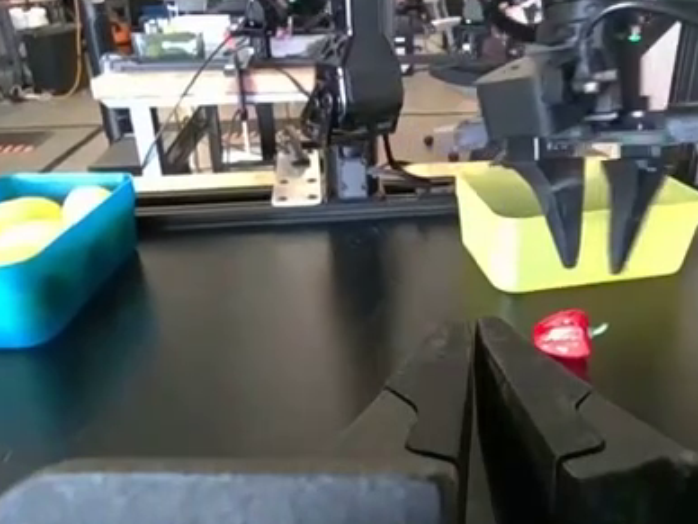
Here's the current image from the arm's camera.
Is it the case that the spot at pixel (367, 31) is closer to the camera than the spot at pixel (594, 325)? no
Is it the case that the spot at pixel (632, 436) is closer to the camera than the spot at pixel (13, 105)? yes
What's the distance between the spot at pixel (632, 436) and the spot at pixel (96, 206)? 46.7 cm
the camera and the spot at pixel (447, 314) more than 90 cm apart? no
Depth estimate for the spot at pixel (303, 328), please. 41.2 cm
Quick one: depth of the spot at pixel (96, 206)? 46.7 cm
